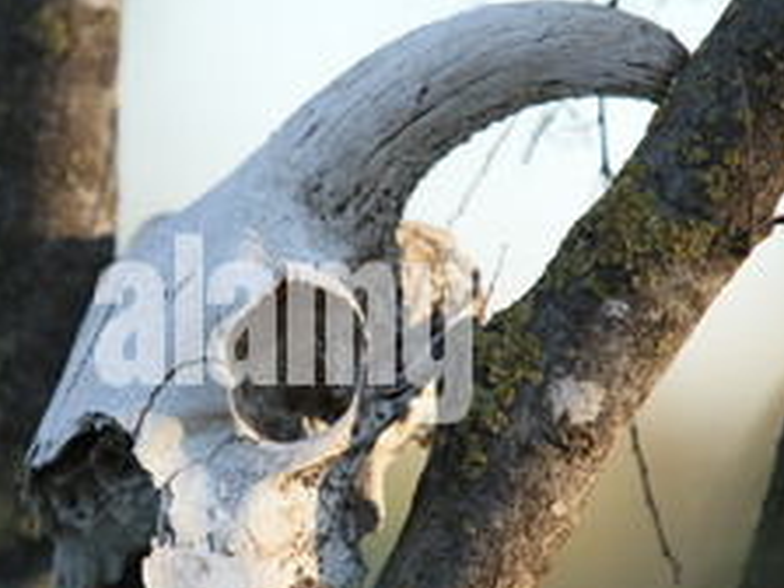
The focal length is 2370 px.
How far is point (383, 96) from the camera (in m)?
0.720
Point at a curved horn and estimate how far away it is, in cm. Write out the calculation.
Pixel: (449, 103)
Edge pixels: (246, 187), (642, 19)
Size in the image = sqrt((642 - 246)^2 + (187 - 19)^2) = 430 px
Actual size ≈ 13.1 cm
Distance from the camera = focal length * actual size / size in the image = 2370 * 13.1 / 430 = 72.2 cm
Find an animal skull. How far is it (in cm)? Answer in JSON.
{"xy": [232, 404], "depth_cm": 69.0}
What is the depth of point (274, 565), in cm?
68.2
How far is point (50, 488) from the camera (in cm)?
70.7
